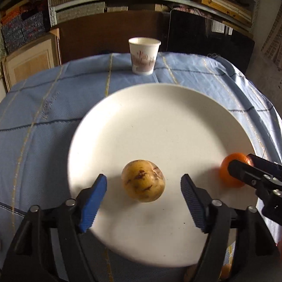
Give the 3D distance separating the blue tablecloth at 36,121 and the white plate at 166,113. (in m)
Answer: About 0.253 m.
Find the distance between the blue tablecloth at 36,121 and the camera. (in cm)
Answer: About 20.6 cm.
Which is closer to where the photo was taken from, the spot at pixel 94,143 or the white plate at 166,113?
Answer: The spot at pixel 94,143.
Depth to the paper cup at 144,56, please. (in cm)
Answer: About 25.0 cm.
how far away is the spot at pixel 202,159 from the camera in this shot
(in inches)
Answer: About 6.8 in.
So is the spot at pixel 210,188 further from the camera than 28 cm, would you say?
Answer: No.
